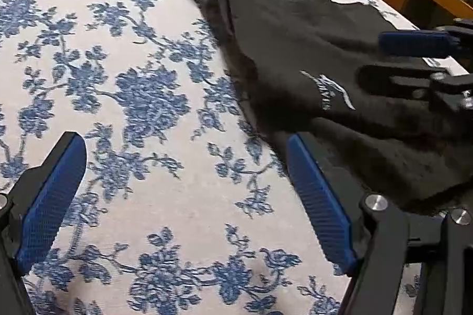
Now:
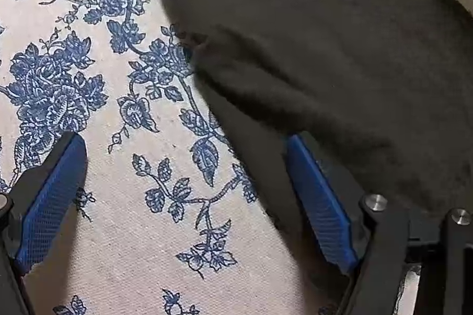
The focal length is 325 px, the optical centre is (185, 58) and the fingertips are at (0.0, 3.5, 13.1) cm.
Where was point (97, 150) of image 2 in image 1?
[183, 139]
